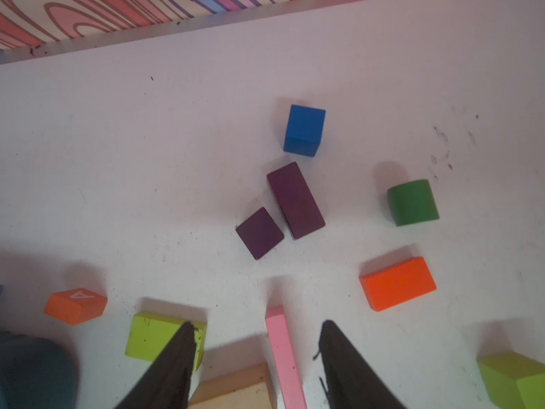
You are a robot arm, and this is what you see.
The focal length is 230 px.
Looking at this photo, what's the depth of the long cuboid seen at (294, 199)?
About 20.2 cm.
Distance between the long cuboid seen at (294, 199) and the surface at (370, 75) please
About 15.0 cm.
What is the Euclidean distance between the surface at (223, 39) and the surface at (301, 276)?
About 25.1 cm.
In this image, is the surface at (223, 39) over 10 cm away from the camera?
Yes.
